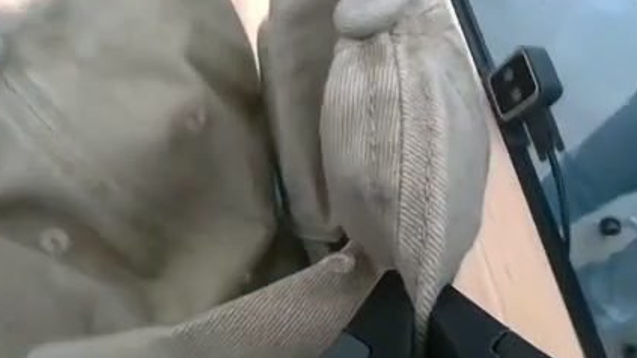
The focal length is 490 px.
Operator: The point at [377, 343] and the point at [429, 66]: which of them is farther from the lens?
Robot: The farther one is the point at [429, 66].
Operator: What's the range from the camera to the point at [3, 65]?
Robot: 0.174 metres or so.
Operator: Between the point at [103, 256] and the point at [466, 291], what's closest to the camera?
Robot: The point at [103, 256].
Operator: Give me the depth of the point at [172, 104].
Robot: About 0.175 metres from the camera.
Operator: Report the depth value at the point at [148, 158].
Robot: It's roughly 0.174 metres from the lens.
